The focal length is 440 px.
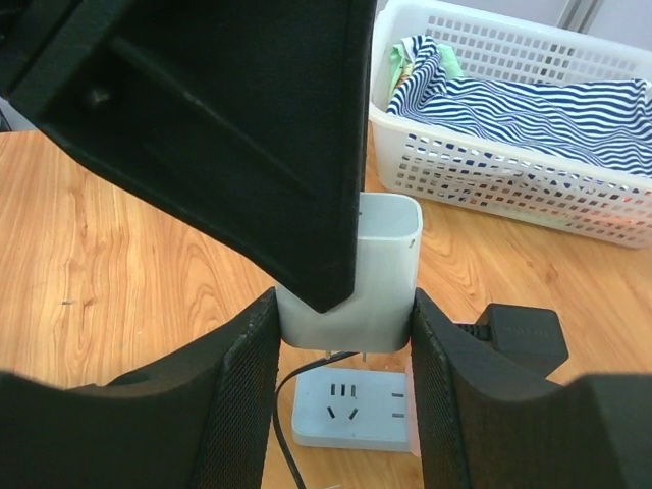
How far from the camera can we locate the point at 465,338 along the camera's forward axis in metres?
0.097

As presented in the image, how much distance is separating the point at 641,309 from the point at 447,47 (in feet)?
1.155

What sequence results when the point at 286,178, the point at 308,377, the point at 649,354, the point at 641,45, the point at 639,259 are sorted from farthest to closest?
1. the point at 641,45
2. the point at 639,259
3. the point at 649,354
4. the point at 308,377
5. the point at 286,178

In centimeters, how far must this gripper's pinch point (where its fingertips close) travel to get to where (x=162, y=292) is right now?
23.4

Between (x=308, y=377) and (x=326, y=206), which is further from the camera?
(x=308, y=377)

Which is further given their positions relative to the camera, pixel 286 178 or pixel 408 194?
pixel 408 194

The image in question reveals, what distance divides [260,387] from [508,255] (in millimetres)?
340

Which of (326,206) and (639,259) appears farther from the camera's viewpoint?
(639,259)

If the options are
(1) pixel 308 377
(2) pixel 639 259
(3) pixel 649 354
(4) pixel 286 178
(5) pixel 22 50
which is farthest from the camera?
(2) pixel 639 259

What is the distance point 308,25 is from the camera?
0.260ft

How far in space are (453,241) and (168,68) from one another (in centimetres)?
35.4

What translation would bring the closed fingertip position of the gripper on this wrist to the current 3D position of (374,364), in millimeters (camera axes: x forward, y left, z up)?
(167, -28, -68)

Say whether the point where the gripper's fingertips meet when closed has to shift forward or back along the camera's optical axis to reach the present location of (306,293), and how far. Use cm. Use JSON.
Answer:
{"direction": "back", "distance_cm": 3.2}

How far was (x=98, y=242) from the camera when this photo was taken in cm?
36.7

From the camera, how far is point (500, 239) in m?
0.408

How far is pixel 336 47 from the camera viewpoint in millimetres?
81

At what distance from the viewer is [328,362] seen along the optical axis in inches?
12.23

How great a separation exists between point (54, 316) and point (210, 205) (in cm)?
28.2

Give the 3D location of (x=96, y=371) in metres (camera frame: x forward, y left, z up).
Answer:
(0.300, 0.150, -0.083)

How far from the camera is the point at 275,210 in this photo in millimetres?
102

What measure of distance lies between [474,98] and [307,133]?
0.445 metres

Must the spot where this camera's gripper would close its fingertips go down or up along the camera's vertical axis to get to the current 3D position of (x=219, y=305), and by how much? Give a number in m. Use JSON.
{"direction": "down", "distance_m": 0.027}

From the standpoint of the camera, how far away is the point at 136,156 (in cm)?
9.1

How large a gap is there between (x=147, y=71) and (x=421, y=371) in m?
0.090

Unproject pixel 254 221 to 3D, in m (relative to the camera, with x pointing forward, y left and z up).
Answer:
(0.104, 0.017, 0.005)

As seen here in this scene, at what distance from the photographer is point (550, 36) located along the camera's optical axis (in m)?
0.479

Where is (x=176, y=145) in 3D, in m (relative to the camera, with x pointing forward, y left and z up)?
(0.093, 0.031, 0.021)
